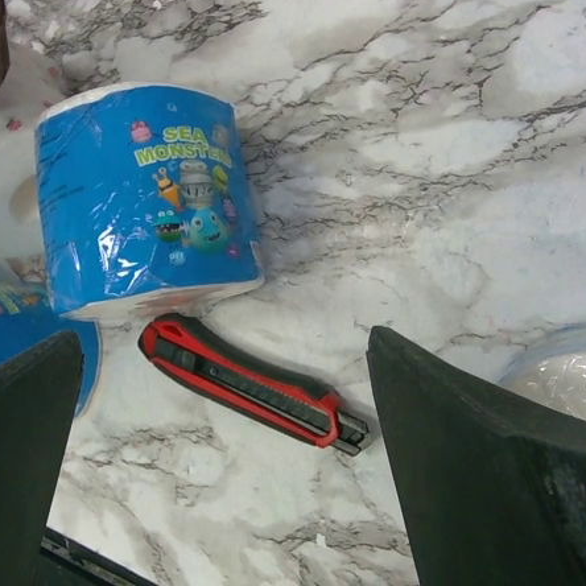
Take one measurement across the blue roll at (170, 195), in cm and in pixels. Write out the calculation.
True size ≈ 10.7 cm
Opposite edges: (39, 210), (249, 187)
Size in the image = √((249 − 39)² + (210 − 187)²) = 211 px
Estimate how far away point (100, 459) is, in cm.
38.2
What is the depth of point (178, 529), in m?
0.34
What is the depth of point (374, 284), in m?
0.28
